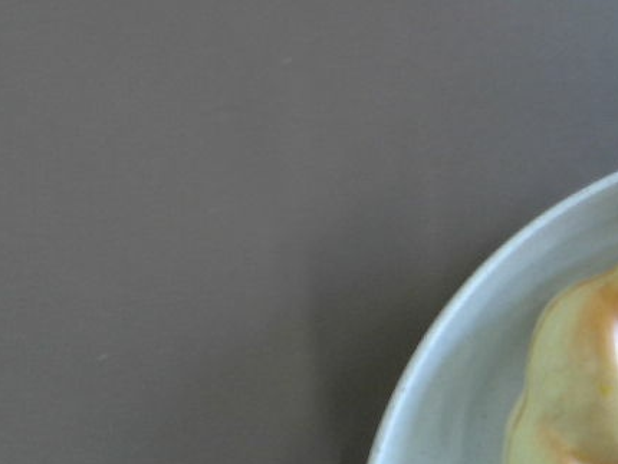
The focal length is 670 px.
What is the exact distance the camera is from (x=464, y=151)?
163mm

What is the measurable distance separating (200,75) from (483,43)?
0.230 ft

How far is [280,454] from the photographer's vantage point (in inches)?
6.28

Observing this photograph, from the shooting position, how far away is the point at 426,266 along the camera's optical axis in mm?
162

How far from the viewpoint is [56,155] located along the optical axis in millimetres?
159

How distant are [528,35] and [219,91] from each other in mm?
78

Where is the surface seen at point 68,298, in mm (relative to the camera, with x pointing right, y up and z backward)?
(-57, -15, -158)

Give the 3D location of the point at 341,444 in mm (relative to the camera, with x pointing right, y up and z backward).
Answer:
(8, -50, -160)

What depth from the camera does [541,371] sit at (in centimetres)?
14.8

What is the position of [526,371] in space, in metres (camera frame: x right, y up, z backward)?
(0.050, -0.032, -0.153)

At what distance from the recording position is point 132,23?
16.1 cm

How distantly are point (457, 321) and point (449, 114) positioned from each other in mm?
50

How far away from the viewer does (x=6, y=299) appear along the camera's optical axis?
158 millimetres

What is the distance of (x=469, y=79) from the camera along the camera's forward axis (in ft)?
0.536

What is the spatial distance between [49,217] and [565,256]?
12.3 cm

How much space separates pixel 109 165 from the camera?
0.523 ft

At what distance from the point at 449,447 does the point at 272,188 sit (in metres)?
0.074

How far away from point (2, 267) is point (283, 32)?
8.7 centimetres
